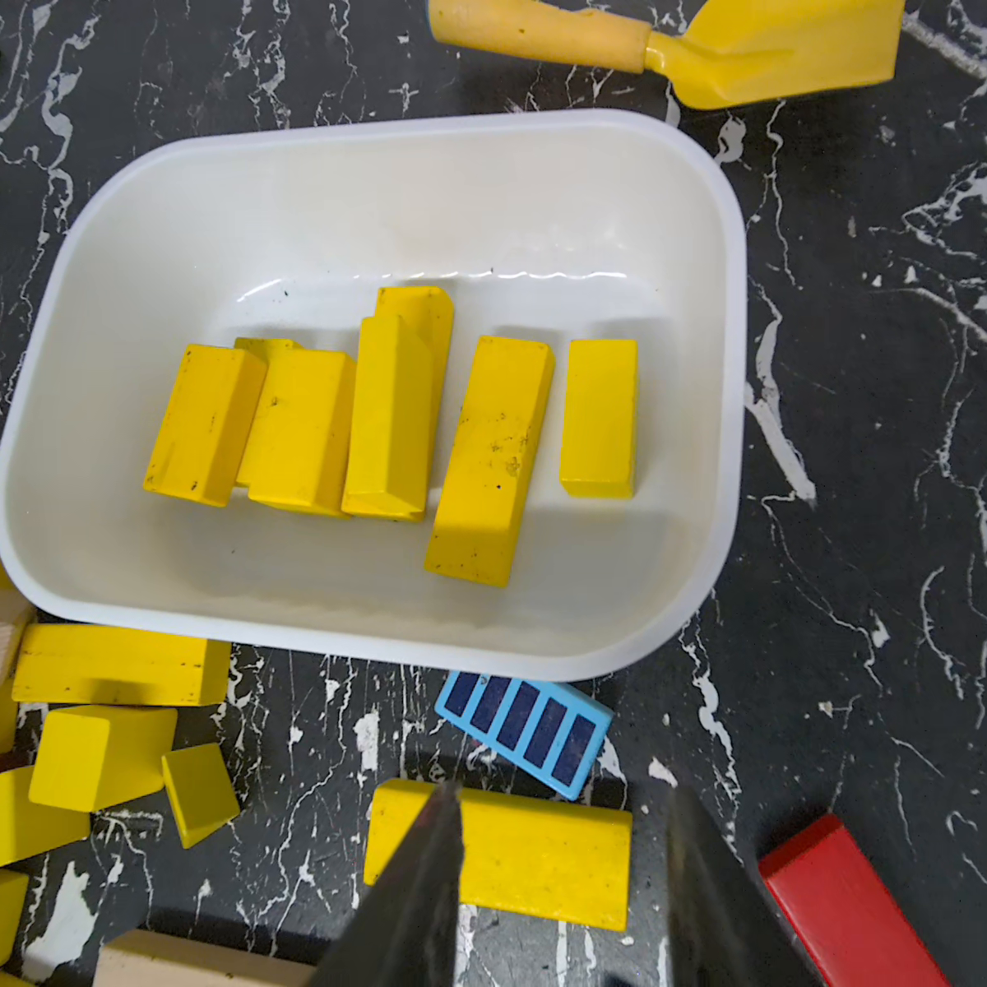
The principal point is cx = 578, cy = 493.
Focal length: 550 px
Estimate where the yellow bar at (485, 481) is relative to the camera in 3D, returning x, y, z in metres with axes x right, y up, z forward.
(-0.029, 0.006, 0.207)

